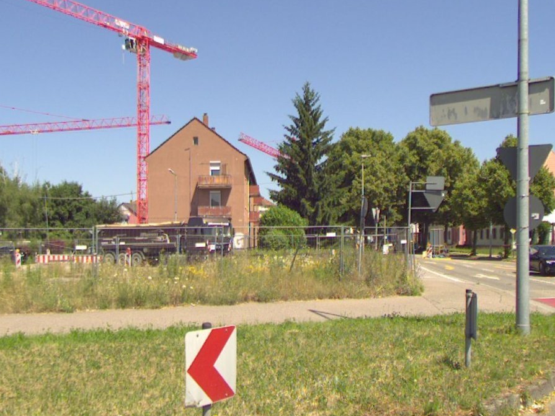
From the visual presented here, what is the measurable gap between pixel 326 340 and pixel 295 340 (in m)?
0.53

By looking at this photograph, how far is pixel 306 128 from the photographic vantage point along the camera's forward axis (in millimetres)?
69344

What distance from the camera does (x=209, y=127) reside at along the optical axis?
5842cm

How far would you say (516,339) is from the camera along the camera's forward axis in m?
9.09

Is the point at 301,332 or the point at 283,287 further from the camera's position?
the point at 283,287

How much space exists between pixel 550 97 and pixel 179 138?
50.4 metres

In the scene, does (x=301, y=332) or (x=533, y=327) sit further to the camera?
(x=533, y=327)

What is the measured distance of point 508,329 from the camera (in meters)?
10.2

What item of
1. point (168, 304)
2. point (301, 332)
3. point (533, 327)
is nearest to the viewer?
point (301, 332)

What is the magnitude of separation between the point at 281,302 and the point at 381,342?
6.59 metres

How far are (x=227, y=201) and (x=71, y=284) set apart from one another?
158ft

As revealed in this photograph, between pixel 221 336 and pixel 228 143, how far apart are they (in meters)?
50.2

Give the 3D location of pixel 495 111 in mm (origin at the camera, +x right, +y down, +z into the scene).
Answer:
(3729, -1589, 11116)

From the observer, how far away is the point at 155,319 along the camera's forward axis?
12349 millimetres

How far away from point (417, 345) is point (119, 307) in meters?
8.00

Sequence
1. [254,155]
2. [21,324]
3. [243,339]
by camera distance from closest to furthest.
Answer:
[243,339] → [21,324] → [254,155]

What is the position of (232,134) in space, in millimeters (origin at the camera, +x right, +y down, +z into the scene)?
(-4339, -6719, 58434)

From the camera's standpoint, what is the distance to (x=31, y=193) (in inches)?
2691

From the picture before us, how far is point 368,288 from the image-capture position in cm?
1711

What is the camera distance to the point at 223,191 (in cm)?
6290

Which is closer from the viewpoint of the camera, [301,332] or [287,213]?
[301,332]

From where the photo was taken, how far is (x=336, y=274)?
18.0m

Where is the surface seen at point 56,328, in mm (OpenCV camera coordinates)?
(-4119, 2149, 11031)
